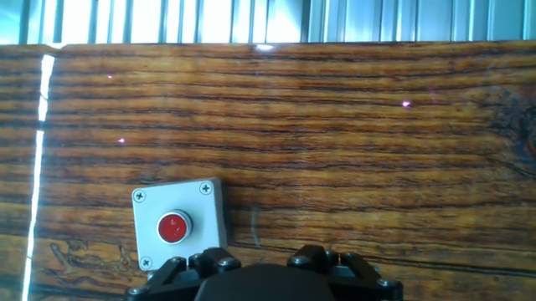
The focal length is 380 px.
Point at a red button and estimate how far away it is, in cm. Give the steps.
Position in the image: (172, 226)
Opposite edges: (162, 238), (182, 218)
Span in pixels = √((182 − 162)² + (238 − 218)²) = 28 px
Physical span ≈ 2.3 cm
Distance from the camera = focal length × physical span / span in pixels = 380 × 2.3 / 28 = 31.2 cm
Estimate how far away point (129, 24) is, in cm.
41.6
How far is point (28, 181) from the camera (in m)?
0.415
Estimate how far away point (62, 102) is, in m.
0.415
